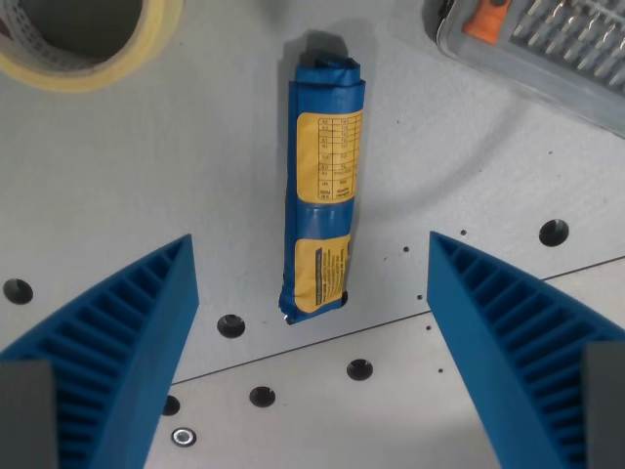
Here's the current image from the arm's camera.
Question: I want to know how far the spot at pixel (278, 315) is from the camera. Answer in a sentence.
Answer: The spot at pixel (278, 315) sits about 38.3 centimetres away.

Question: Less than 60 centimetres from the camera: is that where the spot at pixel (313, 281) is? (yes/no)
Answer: Yes.

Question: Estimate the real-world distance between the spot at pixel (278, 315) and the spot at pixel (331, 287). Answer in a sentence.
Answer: I'd say 5.2 centimetres.

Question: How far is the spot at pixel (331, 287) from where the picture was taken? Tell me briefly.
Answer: Maybe 34.9 centimetres.

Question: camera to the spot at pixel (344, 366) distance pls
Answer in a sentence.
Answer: The spot at pixel (344, 366) sits about 40.3 centimetres away.

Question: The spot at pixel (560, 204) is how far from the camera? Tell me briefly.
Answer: About 35.6 centimetres from the camera.

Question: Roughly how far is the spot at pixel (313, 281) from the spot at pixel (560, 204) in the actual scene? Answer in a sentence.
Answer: The distance is about 15.5 centimetres.

